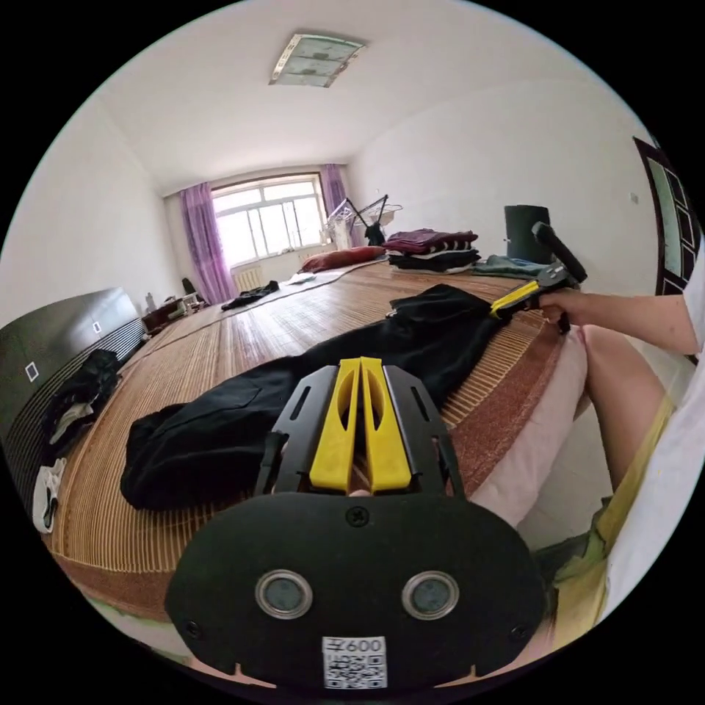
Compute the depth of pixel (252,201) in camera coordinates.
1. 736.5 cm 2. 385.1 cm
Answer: 2
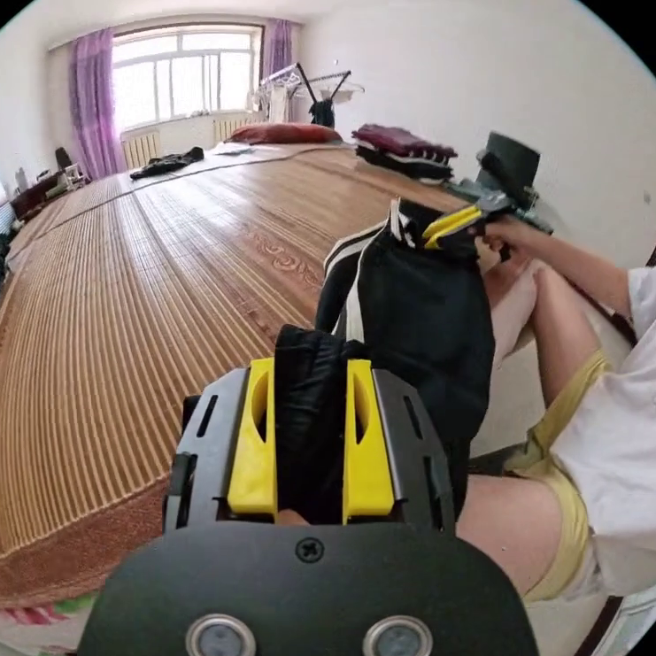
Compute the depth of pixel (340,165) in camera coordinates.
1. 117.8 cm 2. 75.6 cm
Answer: 1
